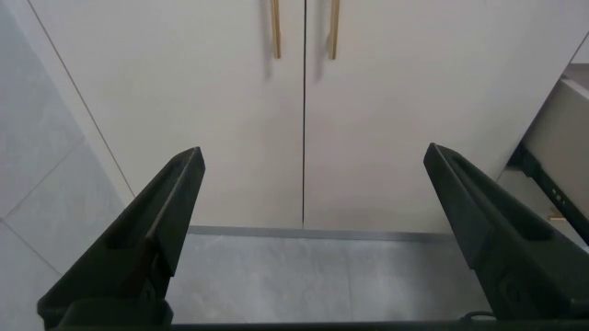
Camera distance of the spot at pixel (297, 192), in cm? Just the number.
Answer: 64.0
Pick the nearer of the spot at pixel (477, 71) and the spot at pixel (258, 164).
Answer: spot at pixel (477, 71)
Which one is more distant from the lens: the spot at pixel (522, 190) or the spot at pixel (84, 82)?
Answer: spot at pixel (522, 190)
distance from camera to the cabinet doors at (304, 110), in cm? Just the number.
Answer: 50.7
